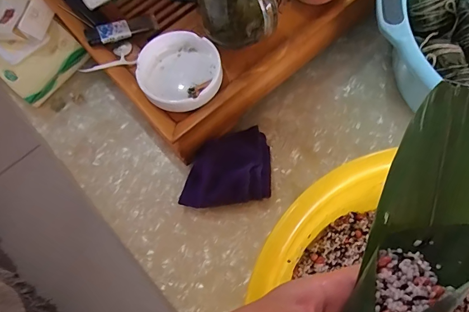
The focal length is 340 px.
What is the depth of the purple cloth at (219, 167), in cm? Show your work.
Opposite edges: (180, 194), (271, 194)
Actual span: about 10.7 cm
Span in pixels = 271 - 180 = 91 px
Distance = focal length * actual span / span in pixels = 340 * 10.7 / 91 = 40.0 cm
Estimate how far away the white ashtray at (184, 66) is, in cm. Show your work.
Opposite edges: (135, 71), (222, 71)
Actual span: about 9.4 cm
Span in pixels = 222 - 135 = 87 px
Distance = focal length * actual span / span in pixels = 340 * 9.4 / 87 = 36.7 cm
